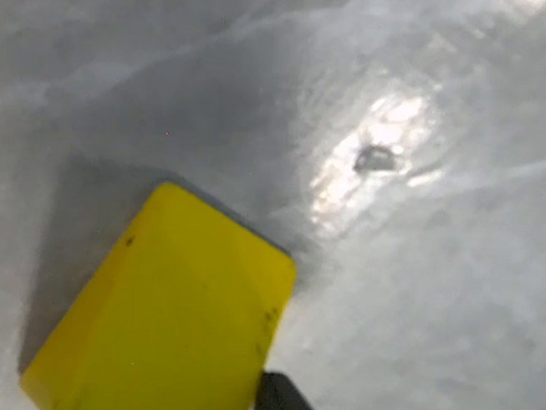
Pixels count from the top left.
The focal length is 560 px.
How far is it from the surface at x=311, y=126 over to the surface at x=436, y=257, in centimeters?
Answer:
3.2 cm
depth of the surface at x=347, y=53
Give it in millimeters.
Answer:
91 mm
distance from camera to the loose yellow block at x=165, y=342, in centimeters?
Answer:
9.0 cm
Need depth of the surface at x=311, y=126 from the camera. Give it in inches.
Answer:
3.8 in
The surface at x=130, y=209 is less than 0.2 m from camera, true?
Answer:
Yes
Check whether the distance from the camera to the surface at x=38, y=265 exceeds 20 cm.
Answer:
No
